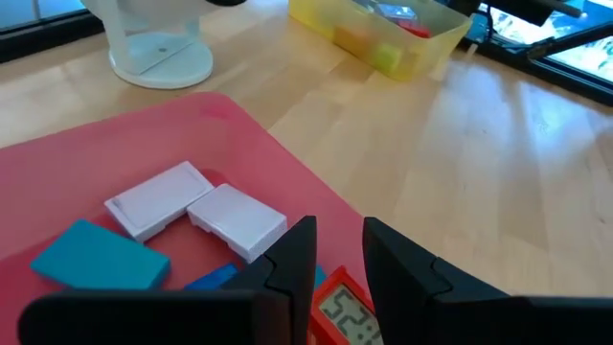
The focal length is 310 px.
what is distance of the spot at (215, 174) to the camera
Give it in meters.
Around 0.26 m
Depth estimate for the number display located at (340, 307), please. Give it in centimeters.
Around 17 cm
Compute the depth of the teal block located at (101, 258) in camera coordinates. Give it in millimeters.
Around 178 mm
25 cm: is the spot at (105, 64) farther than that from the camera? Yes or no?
Yes
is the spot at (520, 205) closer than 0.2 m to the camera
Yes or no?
No
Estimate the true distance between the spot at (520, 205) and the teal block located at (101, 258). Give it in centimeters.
Around 37 cm
